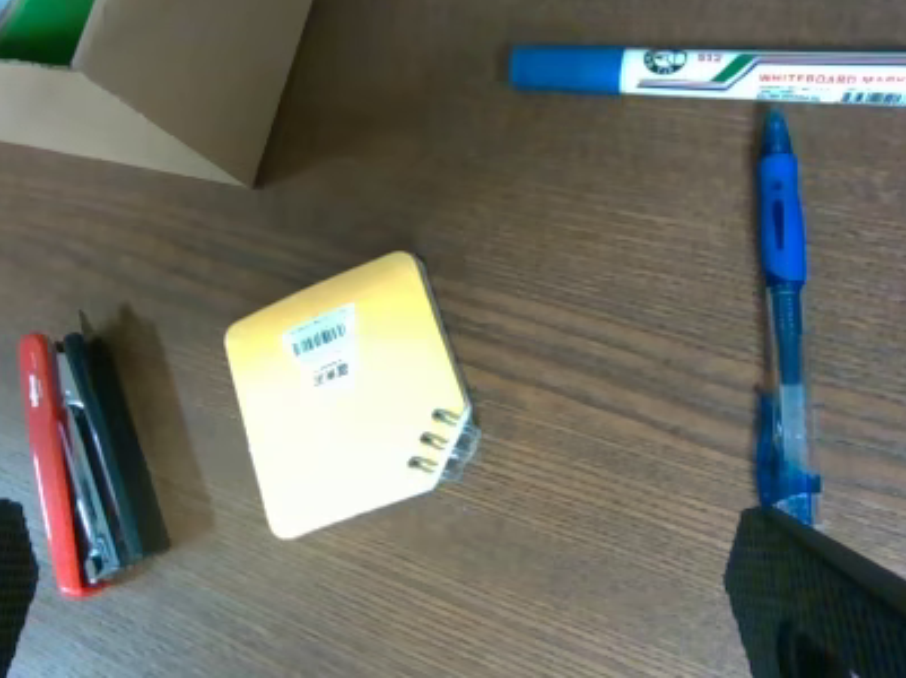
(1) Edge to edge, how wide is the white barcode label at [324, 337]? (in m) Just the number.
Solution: 0.022
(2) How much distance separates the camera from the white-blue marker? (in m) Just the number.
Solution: 0.223
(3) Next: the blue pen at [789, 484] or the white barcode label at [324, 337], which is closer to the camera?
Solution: blue pen
